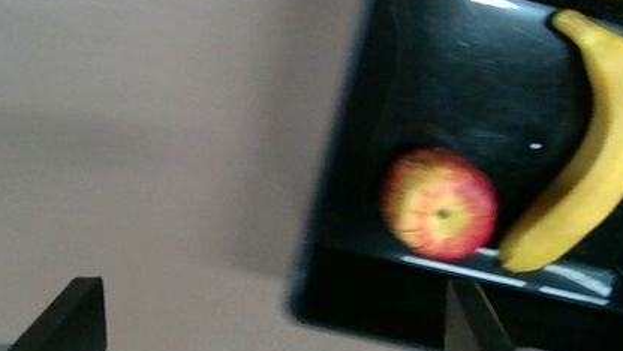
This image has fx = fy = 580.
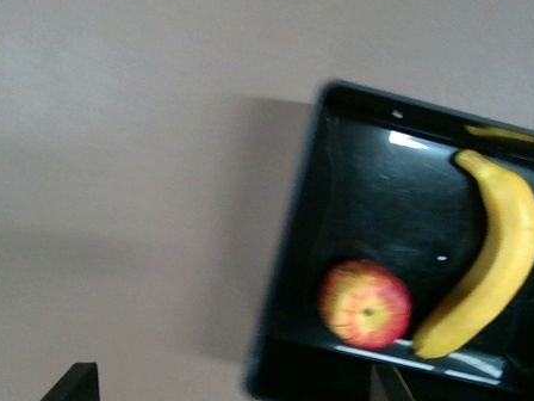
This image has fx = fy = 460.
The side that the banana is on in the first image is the right.
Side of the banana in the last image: right.
